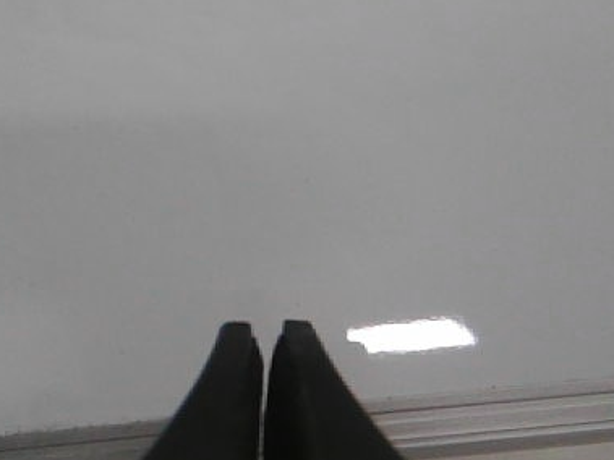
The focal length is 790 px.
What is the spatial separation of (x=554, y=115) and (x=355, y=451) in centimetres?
9.9

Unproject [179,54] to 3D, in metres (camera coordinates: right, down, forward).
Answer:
(-0.027, -0.038, 0.166)

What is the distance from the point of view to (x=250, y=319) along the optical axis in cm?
16.5

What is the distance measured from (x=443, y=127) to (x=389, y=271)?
3.2 centimetres

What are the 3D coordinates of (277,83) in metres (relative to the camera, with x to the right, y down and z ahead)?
(-0.006, -0.031, 0.166)

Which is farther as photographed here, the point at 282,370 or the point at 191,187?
the point at 191,187

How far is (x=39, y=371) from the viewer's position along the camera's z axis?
16.5 cm

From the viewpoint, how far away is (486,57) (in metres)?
0.166

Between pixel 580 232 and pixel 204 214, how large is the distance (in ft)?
0.251

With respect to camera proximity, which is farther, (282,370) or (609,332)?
(609,332)

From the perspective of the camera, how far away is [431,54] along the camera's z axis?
6.53 inches

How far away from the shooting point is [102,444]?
0.530 feet

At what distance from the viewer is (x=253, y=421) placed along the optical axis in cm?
10.7

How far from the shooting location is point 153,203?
166mm

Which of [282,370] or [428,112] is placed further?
[428,112]

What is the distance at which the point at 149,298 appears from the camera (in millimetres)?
165

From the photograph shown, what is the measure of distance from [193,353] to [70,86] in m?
0.062

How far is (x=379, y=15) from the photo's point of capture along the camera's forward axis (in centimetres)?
16.6

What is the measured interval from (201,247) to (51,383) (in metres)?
0.041

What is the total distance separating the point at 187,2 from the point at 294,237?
56 mm

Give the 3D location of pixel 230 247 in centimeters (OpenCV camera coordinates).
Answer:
(-1.6, 0.4, 16.6)
